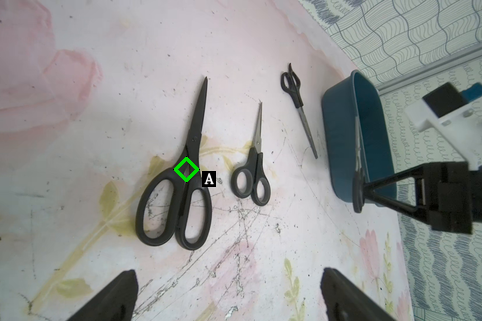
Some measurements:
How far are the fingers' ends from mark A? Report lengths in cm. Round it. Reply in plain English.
Straight-line range from the fingertips to mark A: 12 centimeters.
